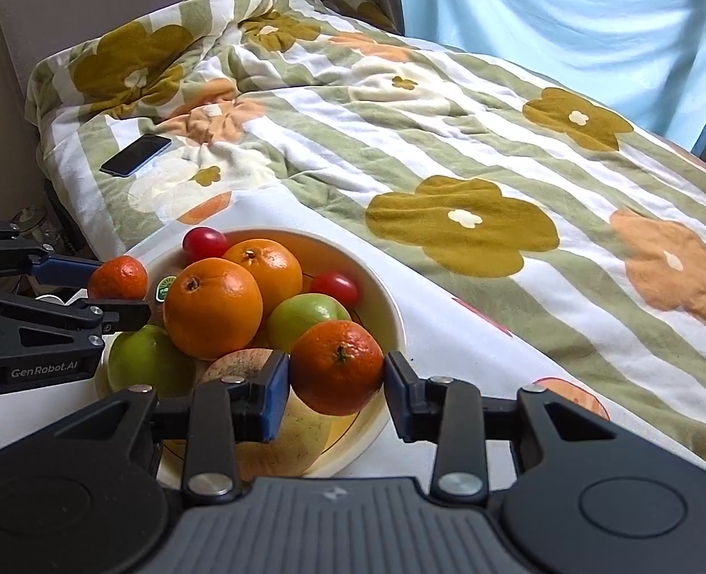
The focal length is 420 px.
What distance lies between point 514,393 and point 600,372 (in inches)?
12.32

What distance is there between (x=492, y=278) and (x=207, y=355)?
431mm

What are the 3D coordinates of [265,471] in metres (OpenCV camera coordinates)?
(-0.040, 0.089, 0.186)

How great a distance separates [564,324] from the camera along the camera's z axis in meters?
0.52

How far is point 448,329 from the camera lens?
1.010ft

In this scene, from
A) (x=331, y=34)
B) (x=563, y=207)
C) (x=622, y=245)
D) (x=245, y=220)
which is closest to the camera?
(x=245, y=220)

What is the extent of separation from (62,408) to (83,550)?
27.4cm

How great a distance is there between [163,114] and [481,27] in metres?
1.12

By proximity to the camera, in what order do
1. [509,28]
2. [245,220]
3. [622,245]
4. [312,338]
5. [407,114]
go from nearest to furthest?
[312,338] → [245,220] → [622,245] → [407,114] → [509,28]

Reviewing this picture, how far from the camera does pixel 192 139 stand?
2.670 feet

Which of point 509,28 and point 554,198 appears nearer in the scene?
point 554,198

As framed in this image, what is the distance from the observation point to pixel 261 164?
743 mm

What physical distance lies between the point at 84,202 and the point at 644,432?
2.851 feet

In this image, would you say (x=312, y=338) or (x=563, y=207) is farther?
(x=563, y=207)

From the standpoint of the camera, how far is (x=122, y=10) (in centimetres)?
88.8

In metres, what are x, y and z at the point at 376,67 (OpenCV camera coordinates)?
(0.063, -0.540, 0.953)

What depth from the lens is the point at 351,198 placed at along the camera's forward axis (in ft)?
2.27

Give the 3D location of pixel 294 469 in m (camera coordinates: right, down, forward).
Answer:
(-0.027, 0.089, 0.193)

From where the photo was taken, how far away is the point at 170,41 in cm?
77.8

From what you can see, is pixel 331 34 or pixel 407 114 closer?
pixel 407 114

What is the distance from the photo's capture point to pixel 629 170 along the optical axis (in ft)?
2.54

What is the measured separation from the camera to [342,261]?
11.87 inches

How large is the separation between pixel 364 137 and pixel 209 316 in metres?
0.68
